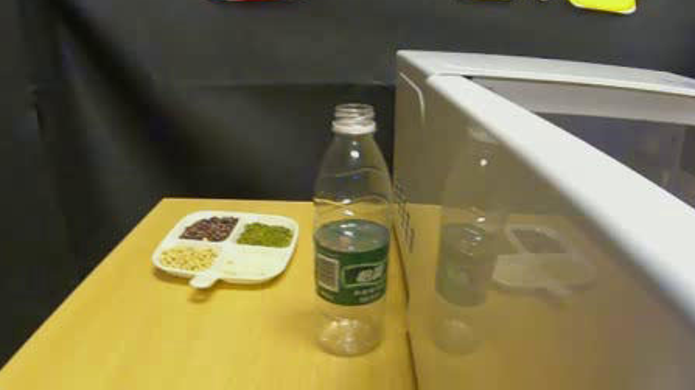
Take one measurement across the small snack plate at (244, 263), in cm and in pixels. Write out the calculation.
Actual size ≈ 15.6 cm
Opposite edges: (156, 248), (294, 248)
Size in the image = 294 - 156 = 138 px
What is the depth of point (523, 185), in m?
0.167
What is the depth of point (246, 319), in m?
0.436
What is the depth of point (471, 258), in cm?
22.9
